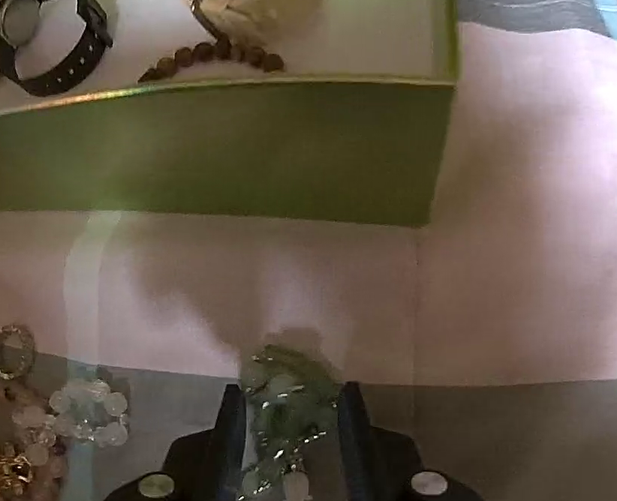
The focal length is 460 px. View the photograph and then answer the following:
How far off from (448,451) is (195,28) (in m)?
0.186

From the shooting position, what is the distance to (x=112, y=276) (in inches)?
5.98

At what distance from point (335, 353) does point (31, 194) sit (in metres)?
0.121

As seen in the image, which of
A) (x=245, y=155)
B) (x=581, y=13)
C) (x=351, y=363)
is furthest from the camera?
(x=581, y=13)

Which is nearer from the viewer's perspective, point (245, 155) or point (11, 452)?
point (245, 155)

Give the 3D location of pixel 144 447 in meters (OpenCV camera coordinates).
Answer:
(-0.053, 0.064, 0.134)

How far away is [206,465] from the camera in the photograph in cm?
8.4

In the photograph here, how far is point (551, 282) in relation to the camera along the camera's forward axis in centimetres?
12.9

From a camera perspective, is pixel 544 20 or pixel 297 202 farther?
pixel 544 20

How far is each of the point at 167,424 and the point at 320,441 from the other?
0.162 feet

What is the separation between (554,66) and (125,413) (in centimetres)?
19.9

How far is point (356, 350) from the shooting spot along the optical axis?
133mm

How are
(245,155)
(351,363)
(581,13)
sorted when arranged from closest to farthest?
(245,155) → (351,363) → (581,13)

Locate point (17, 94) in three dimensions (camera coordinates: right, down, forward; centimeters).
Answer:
(-14.3, -8.1, 18.8)

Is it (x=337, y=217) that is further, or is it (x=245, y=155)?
(x=337, y=217)

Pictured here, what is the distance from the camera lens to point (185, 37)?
0.177m

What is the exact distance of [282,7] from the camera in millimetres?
150

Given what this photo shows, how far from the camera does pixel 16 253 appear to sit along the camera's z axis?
162 mm

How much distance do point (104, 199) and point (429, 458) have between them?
132mm

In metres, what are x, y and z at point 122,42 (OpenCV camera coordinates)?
(-0.083, -0.096, 0.184)

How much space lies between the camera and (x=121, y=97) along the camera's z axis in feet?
0.272

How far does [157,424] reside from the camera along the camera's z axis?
136mm

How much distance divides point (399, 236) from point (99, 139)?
9.0cm
